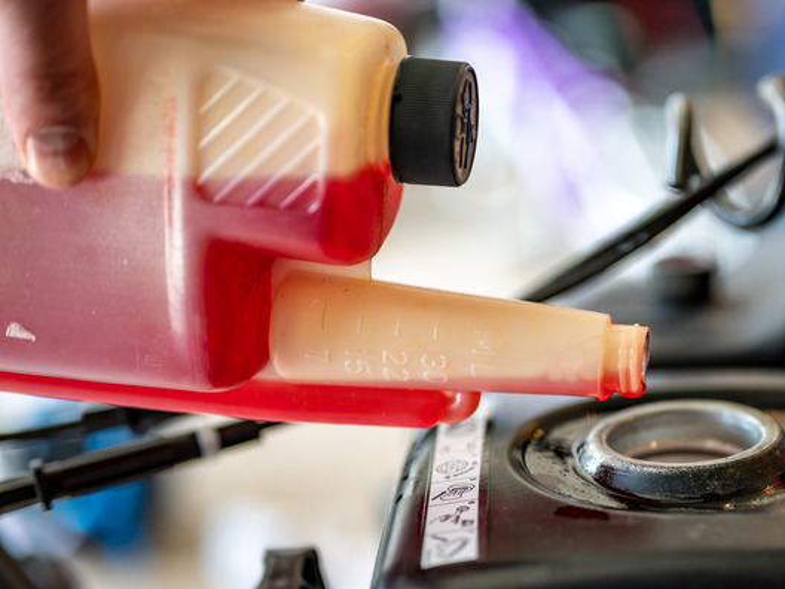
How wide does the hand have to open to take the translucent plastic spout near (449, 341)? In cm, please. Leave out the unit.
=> 2.8
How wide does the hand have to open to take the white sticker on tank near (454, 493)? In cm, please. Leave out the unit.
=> 1.6
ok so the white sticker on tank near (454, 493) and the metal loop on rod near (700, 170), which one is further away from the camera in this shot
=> metal loop on rod
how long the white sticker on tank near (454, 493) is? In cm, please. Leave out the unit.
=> 5.0
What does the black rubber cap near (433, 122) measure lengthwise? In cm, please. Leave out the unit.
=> 3.4
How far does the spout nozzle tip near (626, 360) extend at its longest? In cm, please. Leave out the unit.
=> 2.0
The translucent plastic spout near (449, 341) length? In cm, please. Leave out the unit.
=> 11.0
